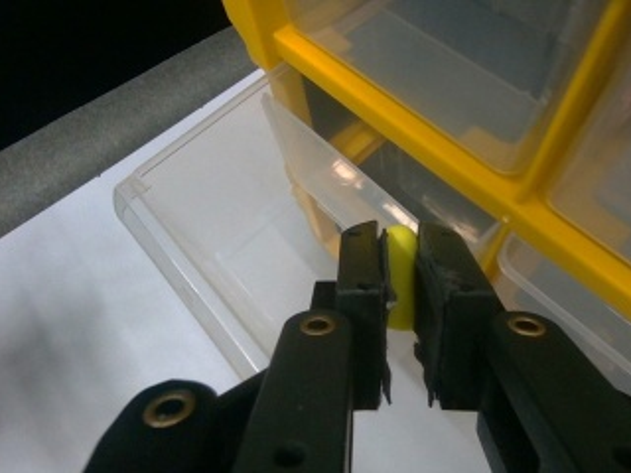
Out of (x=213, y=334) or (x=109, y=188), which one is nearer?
(x=213, y=334)

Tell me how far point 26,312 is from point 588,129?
1.428 feet

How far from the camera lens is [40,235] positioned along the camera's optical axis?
1.388 ft

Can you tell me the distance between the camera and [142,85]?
125.7 cm

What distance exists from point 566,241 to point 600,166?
1.02 inches

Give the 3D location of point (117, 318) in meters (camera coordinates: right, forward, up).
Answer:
(-0.163, 0.372, -0.068)

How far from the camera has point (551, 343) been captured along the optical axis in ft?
0.207

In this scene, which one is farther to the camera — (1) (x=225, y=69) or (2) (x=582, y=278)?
(1) (x=225, y=69)

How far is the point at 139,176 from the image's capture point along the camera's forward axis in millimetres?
184

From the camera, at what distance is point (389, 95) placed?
0.152 m

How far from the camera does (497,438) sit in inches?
2.61

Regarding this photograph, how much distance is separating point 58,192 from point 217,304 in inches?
46.86

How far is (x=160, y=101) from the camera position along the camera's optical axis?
4.010ft

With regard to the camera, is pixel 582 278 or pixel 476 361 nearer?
pixel 476 361

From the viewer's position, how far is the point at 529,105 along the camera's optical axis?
0.107m

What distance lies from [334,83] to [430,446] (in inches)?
9.76

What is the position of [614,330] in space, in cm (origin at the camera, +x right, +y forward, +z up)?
(9.1, 12.3, -2.9)
